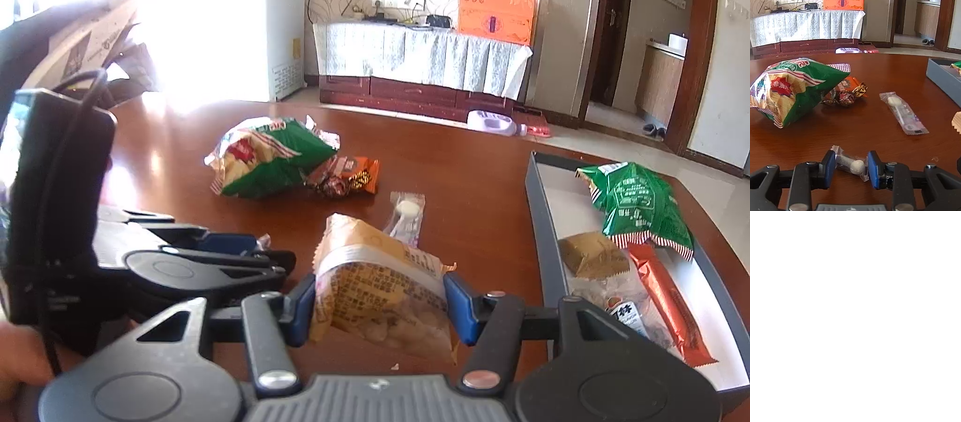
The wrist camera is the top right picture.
- The small lollipop at (852, 165) closer than 340mm to the lens? Write 1 for yes and 0 for no.
- 1
- I'd like to know which is nearer the camera: the spot at (931, 143) or the spot at (839, 26). Answer in a sentence.
- It's the spot at (931, 143).
- how far is the spot at (810, 128) from the small lollipop at (852, 165) in real life
Tell me briefly.
- Roughly 85mm in a straight line.
- The spot at (771, 178) closer than the spot at (849, 136)? Write 1 for yes and 0 for no.
- 1
- Could you estimate how far the spot at (918, 146) is from the camera? Answer in a sentence.
- It's roughly 200mm from the lens.
